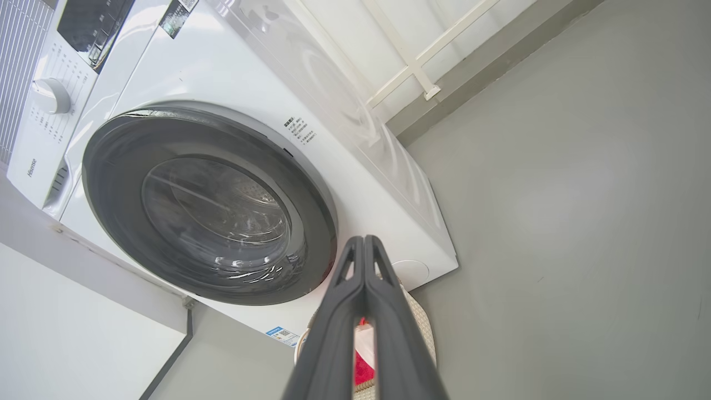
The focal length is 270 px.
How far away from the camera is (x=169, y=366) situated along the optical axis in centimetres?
173.5

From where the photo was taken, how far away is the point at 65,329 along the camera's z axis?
148.5 cm

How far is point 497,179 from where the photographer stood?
76.4 centimetres

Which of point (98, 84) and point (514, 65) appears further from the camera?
point (514, 65)

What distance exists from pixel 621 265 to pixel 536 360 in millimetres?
212

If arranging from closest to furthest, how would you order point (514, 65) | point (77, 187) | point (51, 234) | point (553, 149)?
point (77, 187) < point (553, 149) < point (514, 65) < point (51, 234)

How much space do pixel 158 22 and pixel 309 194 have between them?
310 millimetres

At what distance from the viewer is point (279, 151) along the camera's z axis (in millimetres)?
414

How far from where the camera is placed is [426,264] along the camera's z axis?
24.77 inches

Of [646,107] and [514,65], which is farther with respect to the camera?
[514,65]

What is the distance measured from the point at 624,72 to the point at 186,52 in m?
0.990

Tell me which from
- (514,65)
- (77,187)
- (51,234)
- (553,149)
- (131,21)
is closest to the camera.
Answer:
(131,21)

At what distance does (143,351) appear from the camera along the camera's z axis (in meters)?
1.640

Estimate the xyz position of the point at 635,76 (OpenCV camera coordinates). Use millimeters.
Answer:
(696, -366, 634)

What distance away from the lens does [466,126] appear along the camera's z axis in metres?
1.047

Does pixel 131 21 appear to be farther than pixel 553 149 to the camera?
No

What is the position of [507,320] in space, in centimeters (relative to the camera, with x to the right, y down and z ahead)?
(29.1, 18.5, 51.5)

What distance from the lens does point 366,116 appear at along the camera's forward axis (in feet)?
2.234

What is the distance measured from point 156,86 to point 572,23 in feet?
4.407

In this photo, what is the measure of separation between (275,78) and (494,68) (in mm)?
1033

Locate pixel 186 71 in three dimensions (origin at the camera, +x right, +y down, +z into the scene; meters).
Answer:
(-0.244, -0.221, 0.388)

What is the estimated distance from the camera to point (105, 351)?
1579 millimetres

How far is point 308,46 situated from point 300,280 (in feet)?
1.682
